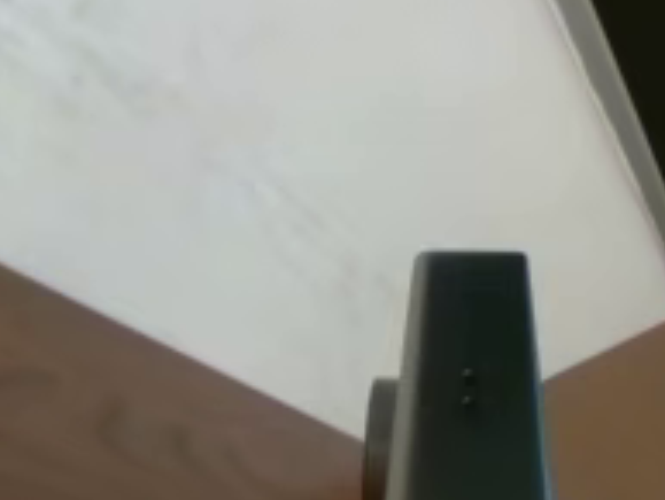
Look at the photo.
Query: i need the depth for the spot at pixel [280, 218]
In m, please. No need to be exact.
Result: It's roughly 0.75 m from the lens.
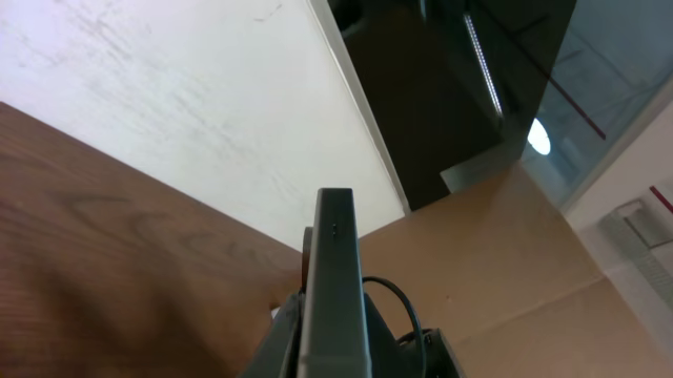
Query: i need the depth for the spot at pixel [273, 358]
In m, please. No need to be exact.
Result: It's roughly 0.06 m from the lens.
